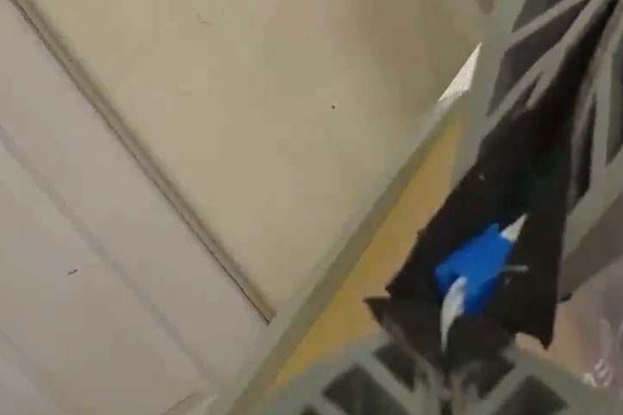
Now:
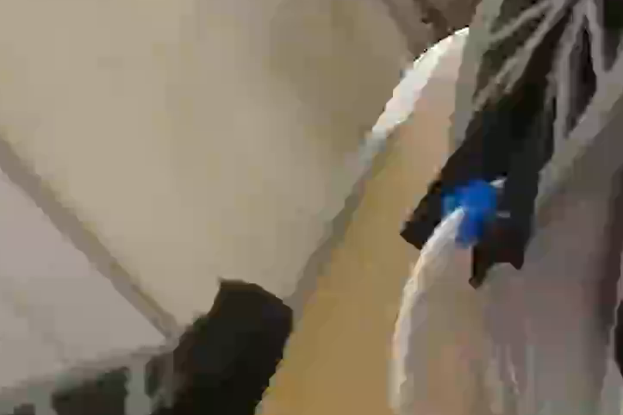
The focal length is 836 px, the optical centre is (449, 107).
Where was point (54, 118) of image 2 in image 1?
[145, 67]
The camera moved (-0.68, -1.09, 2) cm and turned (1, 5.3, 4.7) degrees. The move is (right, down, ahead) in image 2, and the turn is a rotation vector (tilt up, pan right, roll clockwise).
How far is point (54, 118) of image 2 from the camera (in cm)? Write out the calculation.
Match in image 1: (145, 67)
Lens distortion: too large to triangulate
Depth ≈ 102.0 cm
